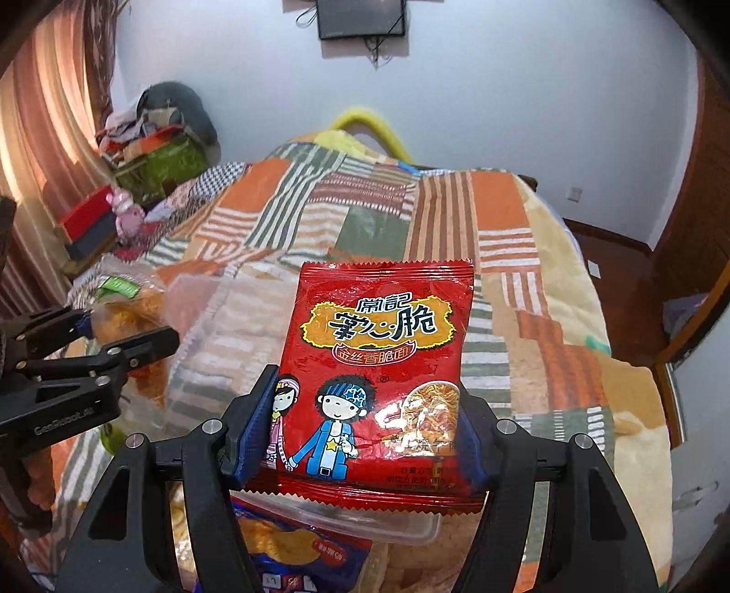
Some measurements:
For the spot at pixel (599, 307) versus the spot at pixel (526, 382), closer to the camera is the spot at pixel (526, 382).
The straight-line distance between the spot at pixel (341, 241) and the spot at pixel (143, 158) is 1.391 m.
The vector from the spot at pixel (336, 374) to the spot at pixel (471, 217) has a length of 0.474 m.
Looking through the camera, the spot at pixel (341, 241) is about 0.445 m away.
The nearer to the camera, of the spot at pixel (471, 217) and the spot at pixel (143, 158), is the spot at pixel (471, 217).
